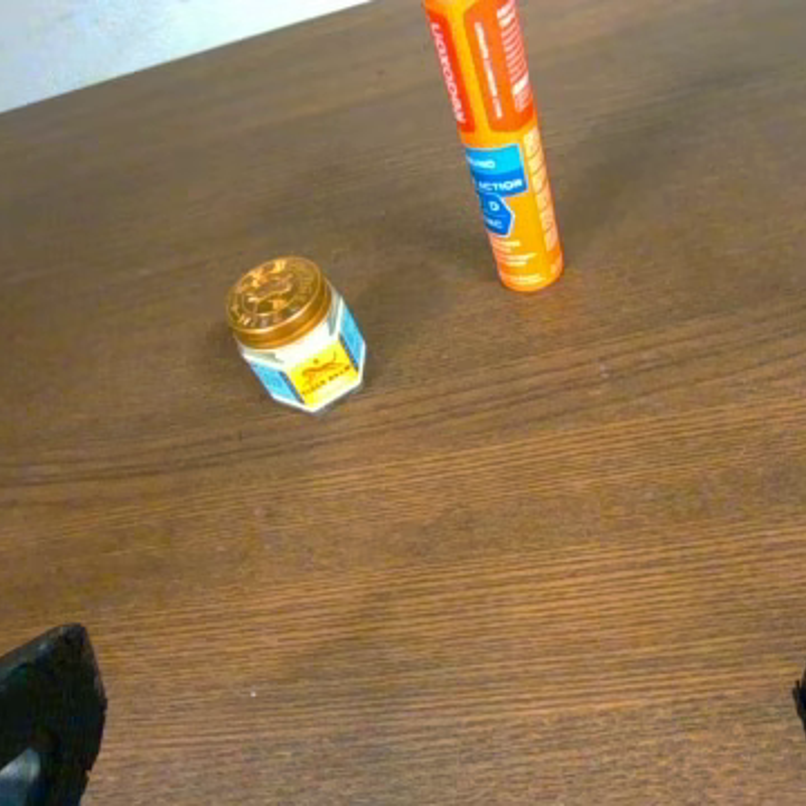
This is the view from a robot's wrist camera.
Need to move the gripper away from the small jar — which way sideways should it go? right
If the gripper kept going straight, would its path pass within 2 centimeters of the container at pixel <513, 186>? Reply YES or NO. NO
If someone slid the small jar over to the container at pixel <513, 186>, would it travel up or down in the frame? up
